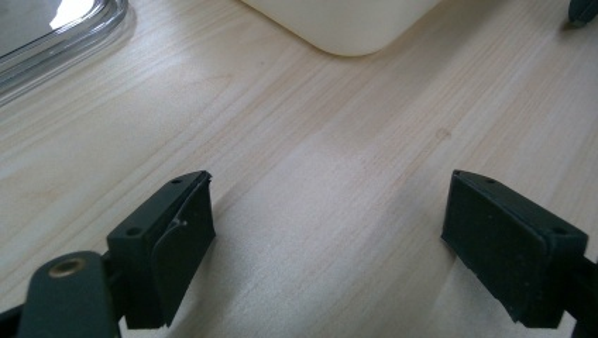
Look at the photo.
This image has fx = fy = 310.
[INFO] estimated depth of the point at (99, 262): 59mm
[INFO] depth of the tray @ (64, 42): 141mm
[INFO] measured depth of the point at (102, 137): 119mm
